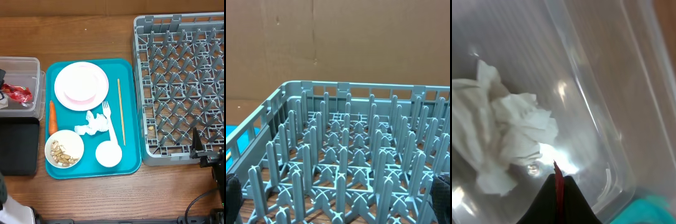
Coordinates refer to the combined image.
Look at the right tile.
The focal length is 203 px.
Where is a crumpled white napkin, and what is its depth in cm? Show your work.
Location: (495, 127)
Endpoints: (457, 150), (535, 96)
Apparent size = √((535 − 457)² + (150 − 96)²) = 95 px
Real size ≈ 7.5 cm
Distance = focal length × real size ÷ apparent size = 203 × 7.5 ÷ 95 = 16.0 cm
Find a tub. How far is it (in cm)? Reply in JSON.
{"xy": [610, 93], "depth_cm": 23.5}
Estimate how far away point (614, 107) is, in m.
0.238
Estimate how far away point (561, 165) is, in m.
0.216
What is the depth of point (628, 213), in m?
0.246
